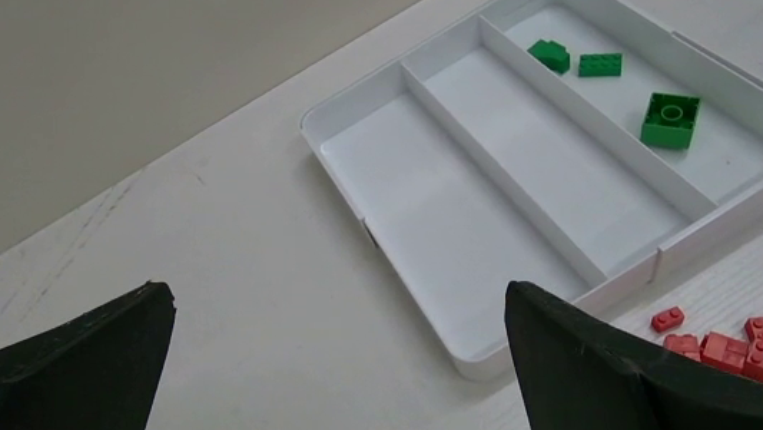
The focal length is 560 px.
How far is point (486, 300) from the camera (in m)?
0.375
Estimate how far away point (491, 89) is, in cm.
47.5
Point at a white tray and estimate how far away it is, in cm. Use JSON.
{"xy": [490, 171], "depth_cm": 42.2}
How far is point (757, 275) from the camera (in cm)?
33.5
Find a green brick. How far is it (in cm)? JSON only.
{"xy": [672, 116], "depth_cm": 39.3}
